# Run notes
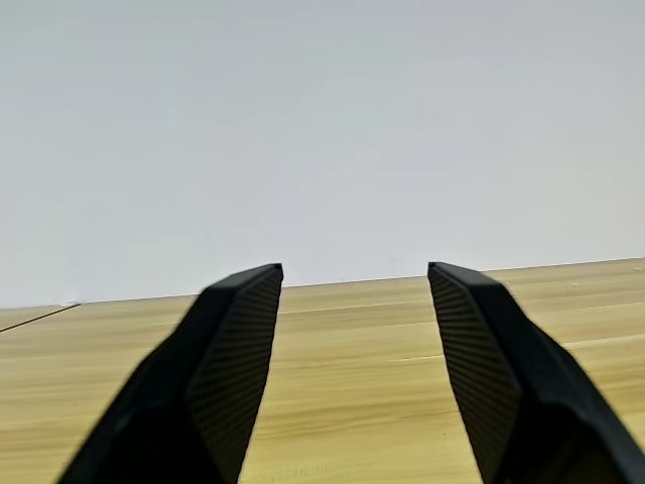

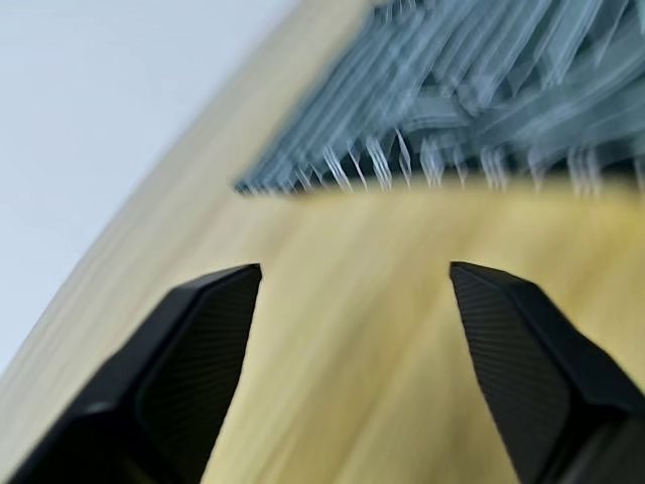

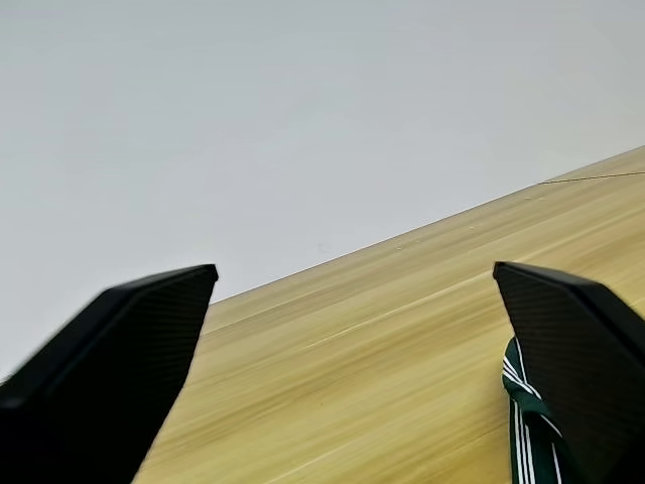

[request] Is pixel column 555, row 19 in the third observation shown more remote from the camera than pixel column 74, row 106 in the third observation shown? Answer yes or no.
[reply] Yes.
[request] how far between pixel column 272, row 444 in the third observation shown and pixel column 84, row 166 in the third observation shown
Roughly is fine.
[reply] 552 millimetres.
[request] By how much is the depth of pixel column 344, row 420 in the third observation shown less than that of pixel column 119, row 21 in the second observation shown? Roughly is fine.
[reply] 247 millimetres.
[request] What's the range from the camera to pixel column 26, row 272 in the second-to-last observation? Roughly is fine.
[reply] 542 millimetres.
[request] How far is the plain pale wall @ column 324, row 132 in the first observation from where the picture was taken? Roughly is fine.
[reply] 545 millimetres.
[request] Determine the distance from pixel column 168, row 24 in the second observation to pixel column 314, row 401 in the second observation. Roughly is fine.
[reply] 715 millimetres.
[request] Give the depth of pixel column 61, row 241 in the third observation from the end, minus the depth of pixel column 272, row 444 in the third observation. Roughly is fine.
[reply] 283 millimetres.
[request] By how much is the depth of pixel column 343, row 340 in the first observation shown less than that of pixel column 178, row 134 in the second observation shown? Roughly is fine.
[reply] 212 millimetres.
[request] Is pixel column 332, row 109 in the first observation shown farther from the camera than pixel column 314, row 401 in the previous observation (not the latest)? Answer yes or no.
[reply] Yes.
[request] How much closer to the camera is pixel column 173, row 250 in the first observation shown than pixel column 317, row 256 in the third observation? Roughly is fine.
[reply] 91 millimetres.
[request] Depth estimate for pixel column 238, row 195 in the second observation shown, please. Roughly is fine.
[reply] 340 millimetres.
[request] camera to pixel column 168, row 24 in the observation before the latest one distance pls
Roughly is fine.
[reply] 563 millimetres.
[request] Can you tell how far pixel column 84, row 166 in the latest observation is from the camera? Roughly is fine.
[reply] 522 millimetres.
